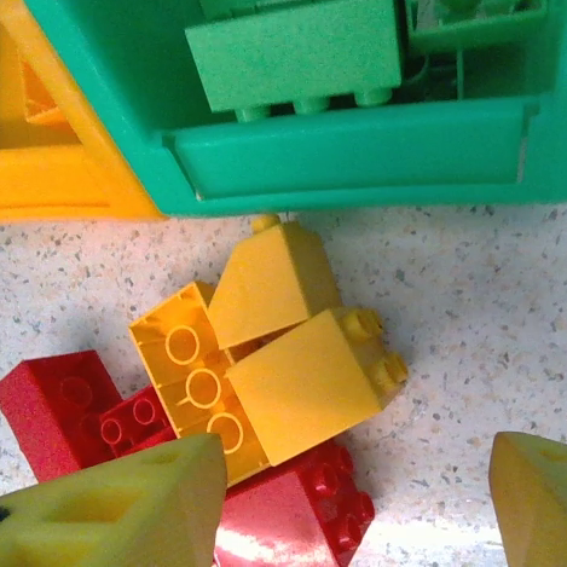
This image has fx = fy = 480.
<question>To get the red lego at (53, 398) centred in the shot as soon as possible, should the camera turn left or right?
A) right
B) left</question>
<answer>B</answer>
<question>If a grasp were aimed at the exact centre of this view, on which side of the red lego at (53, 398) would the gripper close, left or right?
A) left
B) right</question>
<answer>B</answer>
